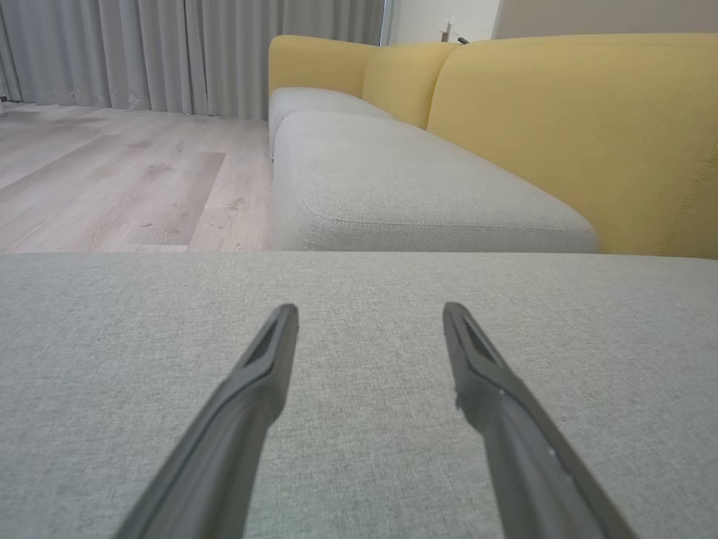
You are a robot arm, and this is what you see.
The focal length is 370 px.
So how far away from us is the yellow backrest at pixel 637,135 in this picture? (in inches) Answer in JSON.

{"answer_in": 25.3}

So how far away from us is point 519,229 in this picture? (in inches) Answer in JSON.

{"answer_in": 23.1}

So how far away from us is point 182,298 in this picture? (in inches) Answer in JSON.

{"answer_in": 9.6}

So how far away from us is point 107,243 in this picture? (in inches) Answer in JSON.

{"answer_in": 41.1}

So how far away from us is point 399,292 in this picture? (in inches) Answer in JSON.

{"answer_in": 10.8}

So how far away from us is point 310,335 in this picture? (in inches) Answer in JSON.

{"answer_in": 8.5}

